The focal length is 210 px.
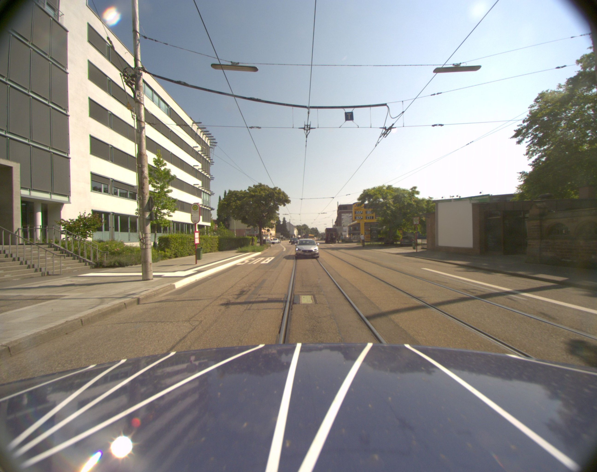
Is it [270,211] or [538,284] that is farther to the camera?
[270,211]

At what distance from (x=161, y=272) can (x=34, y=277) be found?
428cm

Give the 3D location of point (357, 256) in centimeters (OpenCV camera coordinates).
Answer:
(457, 146, 1665)

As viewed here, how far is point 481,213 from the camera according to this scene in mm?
13787

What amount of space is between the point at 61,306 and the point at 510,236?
2032 cm

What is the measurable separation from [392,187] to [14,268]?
35.9 metres

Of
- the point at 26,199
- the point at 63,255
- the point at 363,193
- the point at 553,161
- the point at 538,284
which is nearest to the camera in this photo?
the point at 538,284

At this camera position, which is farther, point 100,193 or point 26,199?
point 100,193

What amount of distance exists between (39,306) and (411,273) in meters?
12.0

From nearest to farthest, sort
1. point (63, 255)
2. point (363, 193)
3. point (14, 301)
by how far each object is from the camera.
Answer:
point (14, 301) < point (63, 255) < point (363, 193)

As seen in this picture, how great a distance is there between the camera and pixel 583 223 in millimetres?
7960

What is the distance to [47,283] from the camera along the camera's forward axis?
26.0ft

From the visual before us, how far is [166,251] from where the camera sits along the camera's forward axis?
47.9ft

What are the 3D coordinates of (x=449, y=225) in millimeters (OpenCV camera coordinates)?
(12352, -1093, 17278)

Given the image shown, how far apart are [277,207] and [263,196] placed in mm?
9516

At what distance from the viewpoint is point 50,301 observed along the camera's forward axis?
5799 mm

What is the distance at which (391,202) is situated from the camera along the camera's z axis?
2669cm

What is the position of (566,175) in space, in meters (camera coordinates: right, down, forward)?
(21.46, -5.01, 16.83)

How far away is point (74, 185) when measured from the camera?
16095 mm

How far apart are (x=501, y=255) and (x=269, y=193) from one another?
2178 cm

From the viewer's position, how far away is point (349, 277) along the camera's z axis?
837 centimetres

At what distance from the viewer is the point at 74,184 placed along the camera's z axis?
1610cm

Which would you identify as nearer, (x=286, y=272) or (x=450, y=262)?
(x=286, y=272)
